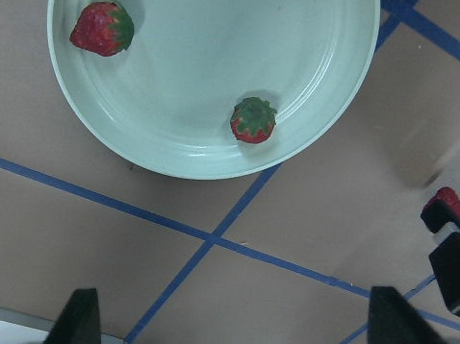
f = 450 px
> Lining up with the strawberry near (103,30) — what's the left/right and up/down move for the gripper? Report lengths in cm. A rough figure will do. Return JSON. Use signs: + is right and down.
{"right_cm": -7, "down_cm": -11}
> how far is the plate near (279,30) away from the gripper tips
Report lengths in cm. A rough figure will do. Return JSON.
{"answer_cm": 19}
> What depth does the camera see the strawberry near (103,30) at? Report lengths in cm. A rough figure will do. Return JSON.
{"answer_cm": 25}
